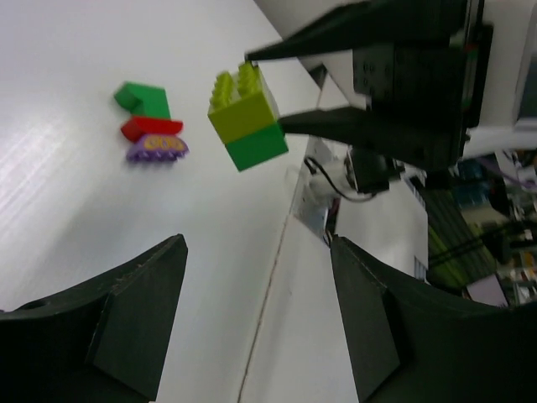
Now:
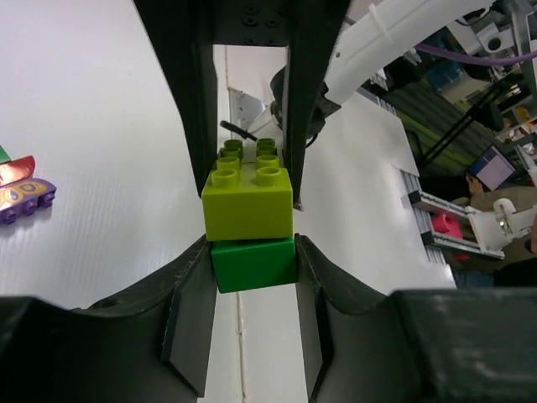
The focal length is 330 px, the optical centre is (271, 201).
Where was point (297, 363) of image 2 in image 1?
[290, 371]
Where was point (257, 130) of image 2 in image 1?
[329, 171]
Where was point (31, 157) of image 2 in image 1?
[182, 123]
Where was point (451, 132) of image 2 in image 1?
[458, 248]
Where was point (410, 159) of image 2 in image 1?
[425, 251]
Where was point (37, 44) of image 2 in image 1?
[203, 45]
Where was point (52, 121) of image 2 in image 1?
[194, 102]
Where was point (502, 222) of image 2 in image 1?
hidden
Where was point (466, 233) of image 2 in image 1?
hidden
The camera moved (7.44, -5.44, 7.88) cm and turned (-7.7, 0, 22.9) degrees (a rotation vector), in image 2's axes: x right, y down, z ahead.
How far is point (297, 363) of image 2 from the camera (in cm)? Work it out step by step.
In image 1: (290, 371)
Lens distortion: small
Corrected for the turn = (290, 371) rotated by (7.7, 0, -22.9) degrees = (342, 300)
Disparity in y = 300 - 363 = -63 px
Pixels from centre = 300 - 201 = 99 px
Depth = (focal length * move down - pixels from centre * move ahead) / disparity = (330 * (-5.44) - 99 * 7.88) / (-63) = (-1795.2 - 780.12) / (-63) = -2575.32 / (-63) = 40.9 cm
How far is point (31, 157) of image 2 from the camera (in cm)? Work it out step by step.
In image 1: (182, 123)
Lens distortion: small
Corrected for the turn = (182, 123) rotated by (7.7, 0, -22.9) degrees = (146, 119)
Disparity in x = 146 - 31 = 115 px
Pixels from centre = 146 - 271 = -125 px
Depth = (focal length * move right - pixels from centre * move ahead) / disparity = (330 * 7.44 - (-125) * 7.88) / 115 = (2455.2 - (-985)) / 115 = 3440.2 / 115 = 29.9 cm
